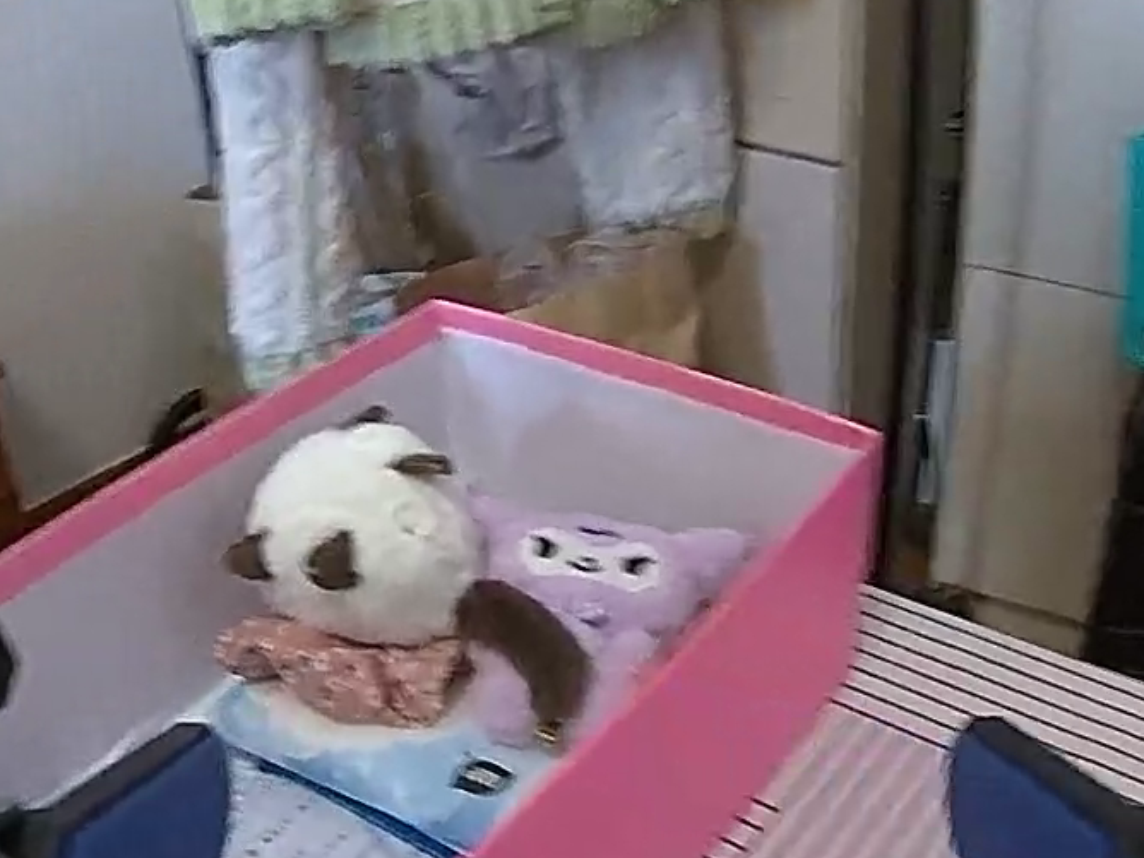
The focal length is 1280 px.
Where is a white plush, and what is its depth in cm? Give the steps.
Location: (338, 482)
Edge pixels: (333, 431), (398, 644)
Size in pixels = √((398 − 333)² + (644 − 431)²) = 223 px
Real size ≈ 7.5 cm
Depth = focal length × real size / size in pixels = 1280 × 7.5 / 223 = 43.0 cm
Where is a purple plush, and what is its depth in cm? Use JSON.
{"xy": [613, 583], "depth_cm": 43.4}
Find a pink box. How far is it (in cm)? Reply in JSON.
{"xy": [119, 598], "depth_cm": 43.2}
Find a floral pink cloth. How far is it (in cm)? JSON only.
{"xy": [365, 684], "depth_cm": 41.2}
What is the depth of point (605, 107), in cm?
133.0
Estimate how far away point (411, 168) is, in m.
1.695
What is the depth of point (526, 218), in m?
1.624
